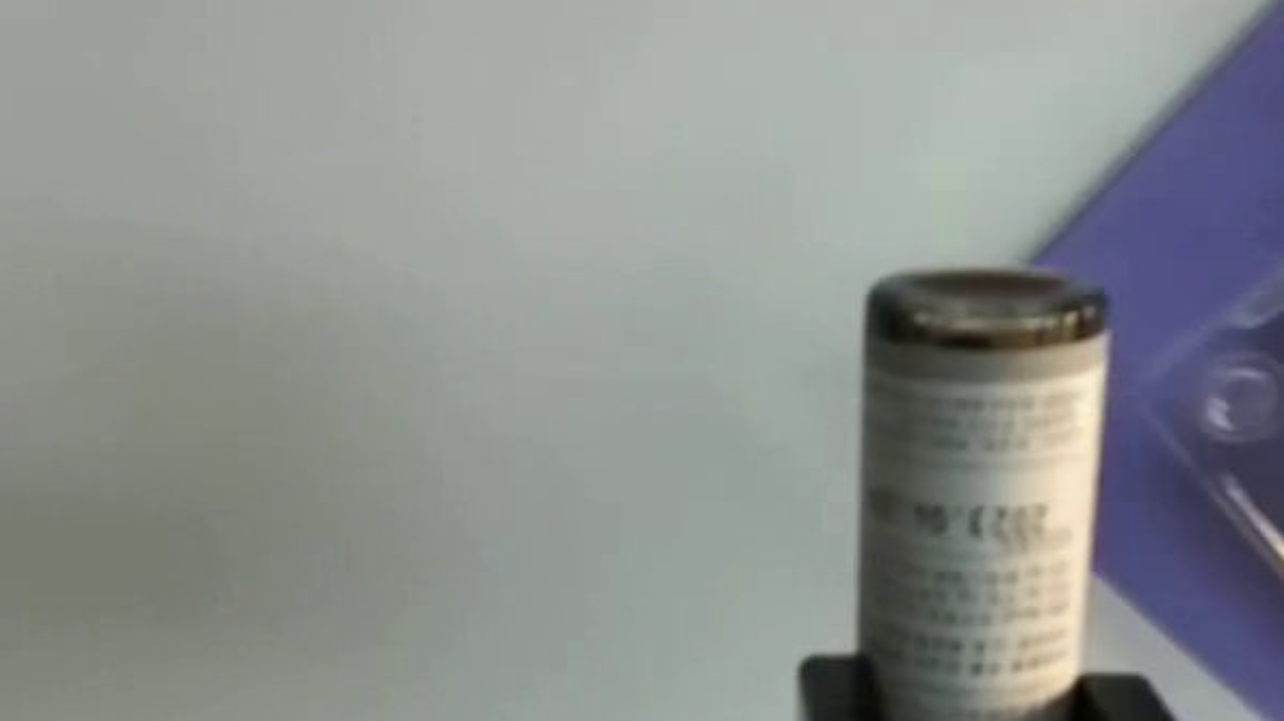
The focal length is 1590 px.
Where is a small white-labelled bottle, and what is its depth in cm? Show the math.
Location: (979, 522)
Opposite edges: (858, 621), (1085, 629)
Apparent size = √((1085 − 858)² + (629 − 621)²) = 227 px
Actual size ≈ 2.3 cm
Distance = focal length × actual size / apparent size = 1590 × 2.3 / 227 = 16.1 cm
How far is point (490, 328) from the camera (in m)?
0.323
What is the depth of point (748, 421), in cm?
32.4
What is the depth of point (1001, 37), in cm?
28.6
